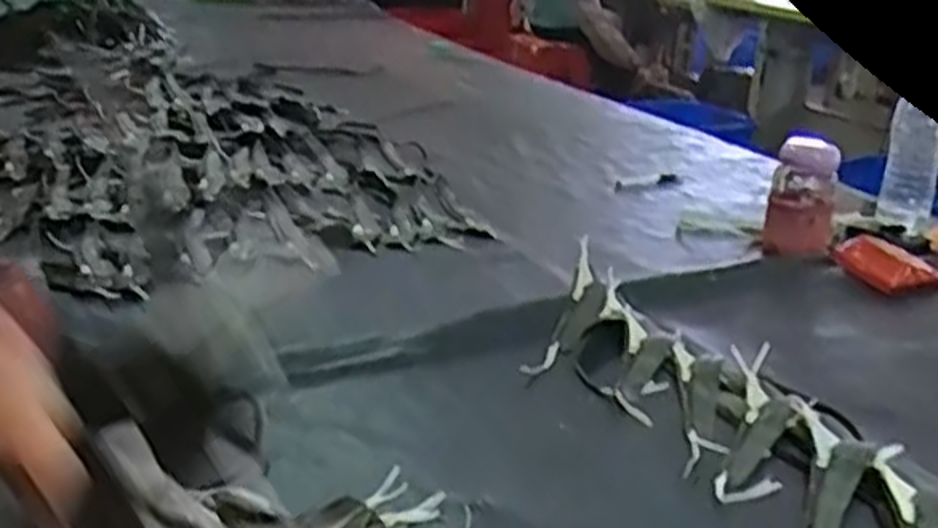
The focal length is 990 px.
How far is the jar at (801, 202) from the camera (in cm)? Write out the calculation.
Endpoints: (812, 135), (794, 255)
Physical size ≈ 14.3 cm
Size in pixels = √((812 − 794)² + (255 − 135)²) = 121 px
Distance from the camera = focal length × physical size / size in pixels = 990 × 14.3 / 121 = 117.0 cm
